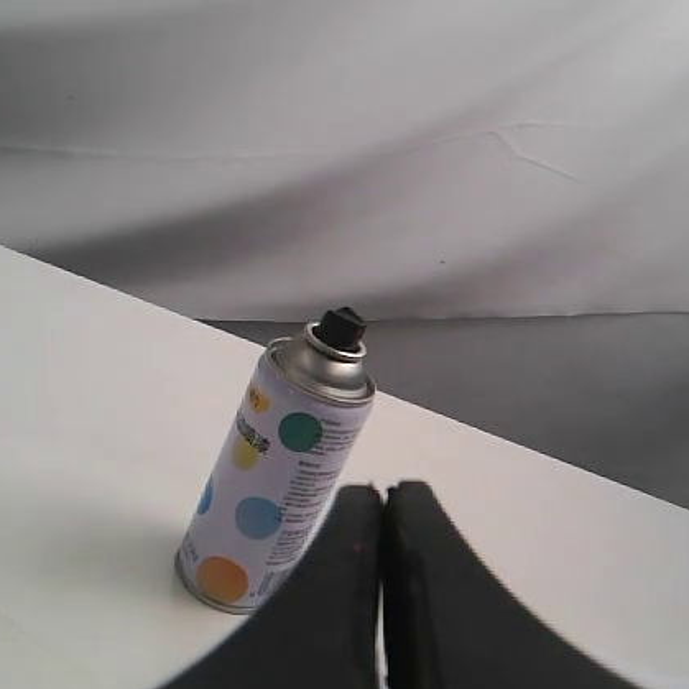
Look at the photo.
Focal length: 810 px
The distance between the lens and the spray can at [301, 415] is 36.9 centimetres.
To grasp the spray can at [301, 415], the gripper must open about 5.6 centimetres.
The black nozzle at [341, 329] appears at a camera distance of 37.8 centimetres.
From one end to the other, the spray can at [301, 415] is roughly 16.3 centimetres.
